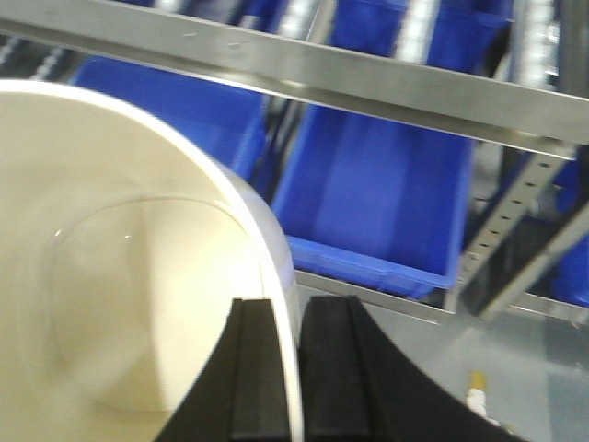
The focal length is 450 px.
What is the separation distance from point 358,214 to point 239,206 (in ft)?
3.222

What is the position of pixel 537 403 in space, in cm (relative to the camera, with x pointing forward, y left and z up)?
(97.1, -51.7, -42.0)

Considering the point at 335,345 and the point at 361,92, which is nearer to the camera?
the point at 335,345

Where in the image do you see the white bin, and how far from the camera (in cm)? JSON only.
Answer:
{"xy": [119, 277], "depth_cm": 17.2}

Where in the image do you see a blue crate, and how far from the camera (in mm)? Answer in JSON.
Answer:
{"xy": [376, 202], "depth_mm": 1088}

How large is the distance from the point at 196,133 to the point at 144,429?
2.775 ft

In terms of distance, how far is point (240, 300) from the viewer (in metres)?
0.107

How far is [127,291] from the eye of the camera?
17.2 centimetres

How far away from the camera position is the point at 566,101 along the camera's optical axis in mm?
487

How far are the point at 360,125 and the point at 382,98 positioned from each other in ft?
2.174

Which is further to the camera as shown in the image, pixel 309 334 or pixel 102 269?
pixel 102 269

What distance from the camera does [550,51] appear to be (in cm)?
56.3

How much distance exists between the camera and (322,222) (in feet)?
3.500

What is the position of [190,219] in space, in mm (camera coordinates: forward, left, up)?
(168, 38, -5)

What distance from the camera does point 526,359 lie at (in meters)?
0.987

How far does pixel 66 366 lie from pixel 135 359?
2.4 cm

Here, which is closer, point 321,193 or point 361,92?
point 361,92

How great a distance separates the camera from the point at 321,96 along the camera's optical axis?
1.859ft

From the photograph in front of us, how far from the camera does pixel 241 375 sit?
0.082 metres
